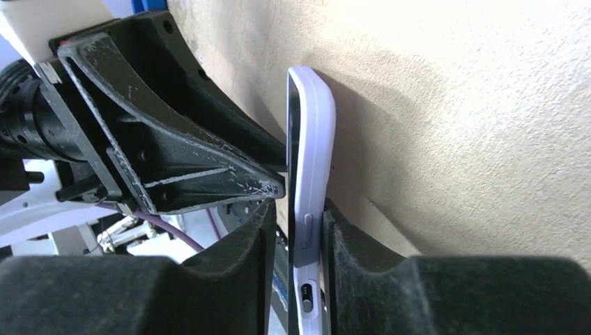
Between point 573,35 and point 206,19, the lens is nearest to point 573,35.
The segment joining point 152,119 and point 86,285 has a length of thirteen centimetres.
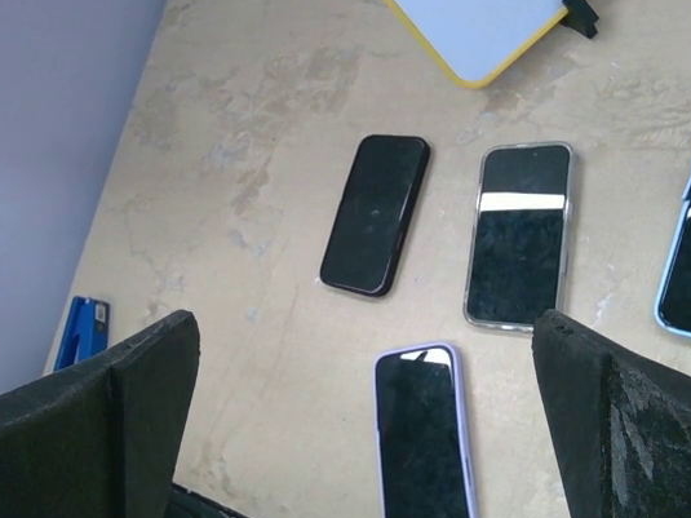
Between point 674,167 and point 567,327, the lens is nearest to point 567,327.
The segment joining point 583,271 and point 567,327 has a length of thirty-one centimetres.
